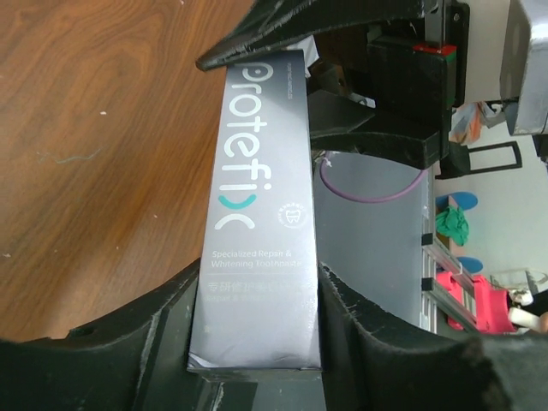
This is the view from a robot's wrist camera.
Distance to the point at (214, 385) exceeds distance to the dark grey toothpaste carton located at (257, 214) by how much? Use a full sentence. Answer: The extra depth of the point at (214, 385) over the dark grey toothpaste carton located at (257, 214) is 20 cm.
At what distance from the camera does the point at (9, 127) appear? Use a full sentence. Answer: Along the camera's viewing axis, the point at (9, 127) is 26 cm out.
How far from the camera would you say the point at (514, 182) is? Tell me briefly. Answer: The depth of the point at (514, 182) is 243 cm.
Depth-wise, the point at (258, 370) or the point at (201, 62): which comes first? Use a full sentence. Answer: For the point at (258, 370) versus the point at (201, 62), closer to the camera is the point at (258, 370).
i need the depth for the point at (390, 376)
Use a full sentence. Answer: The camera sees the point at (390, 376) at a depth of 5 cm.
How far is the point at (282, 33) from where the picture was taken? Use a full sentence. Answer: The camera is separated from the point at (282, 33) by 16 cm.
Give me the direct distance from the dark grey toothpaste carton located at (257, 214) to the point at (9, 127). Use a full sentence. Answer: The real-world distance between the dark grey toothpaste carton located at (257, 214) and the point at (9, 127) is approximately 25 cm.
